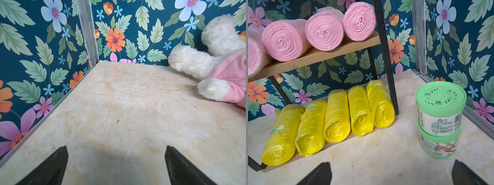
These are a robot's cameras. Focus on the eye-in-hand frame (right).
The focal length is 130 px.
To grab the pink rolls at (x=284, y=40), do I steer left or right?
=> left
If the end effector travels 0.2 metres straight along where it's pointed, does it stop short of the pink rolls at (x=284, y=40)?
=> no
